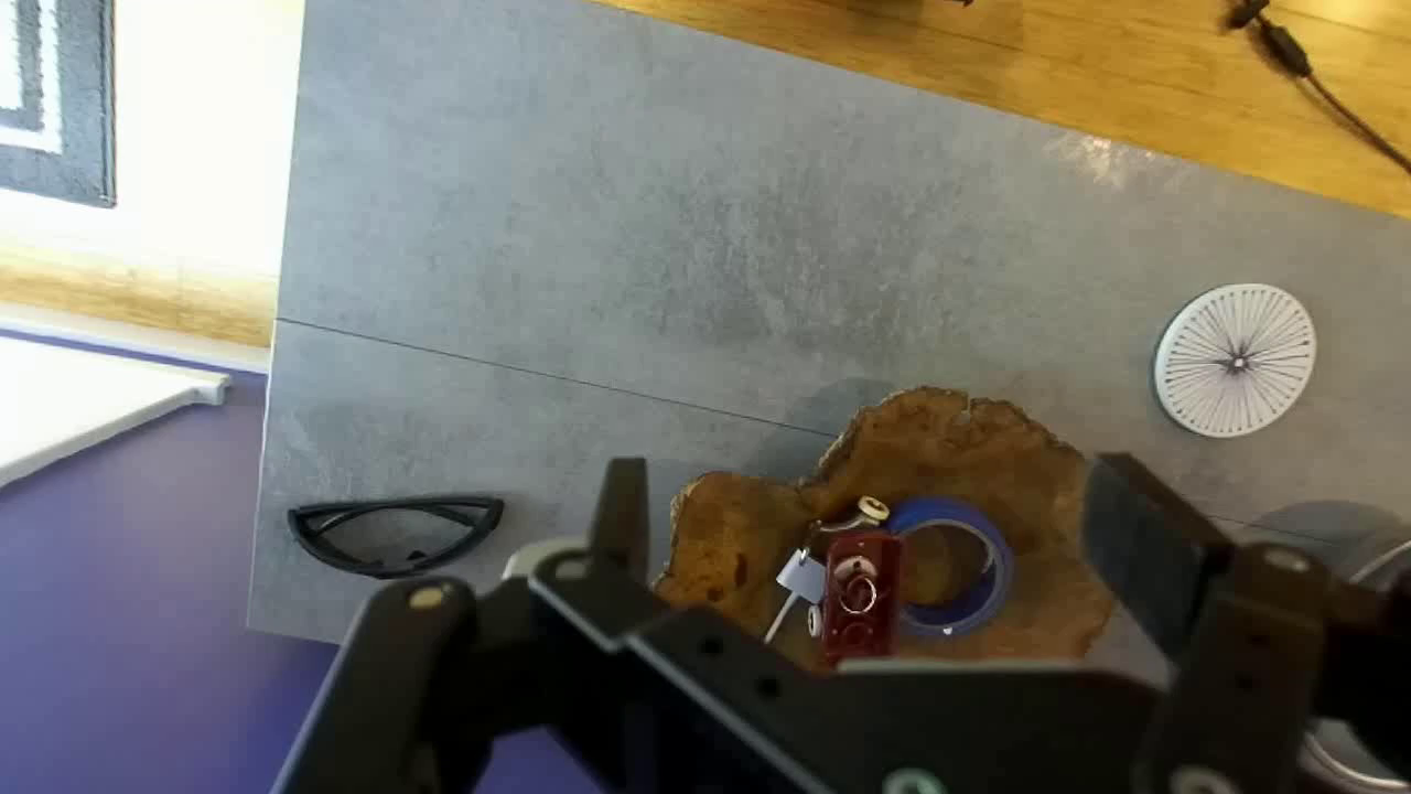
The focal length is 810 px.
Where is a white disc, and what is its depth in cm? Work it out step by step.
Pixel: (1235, 360)
Endpoints: (1153, 361), (1315, 361)
Size in the image = 1315 − 1153 = 162 px
True size ≈ 10.7 cm
Depth = focal length × true size / size in the image = 810 × 10.7 / 162 = 53.5 cm
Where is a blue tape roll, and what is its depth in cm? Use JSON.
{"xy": [991, 594], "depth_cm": 52.7}
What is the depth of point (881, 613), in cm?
52.6
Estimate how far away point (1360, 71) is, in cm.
123.1
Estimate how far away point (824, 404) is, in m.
0.532
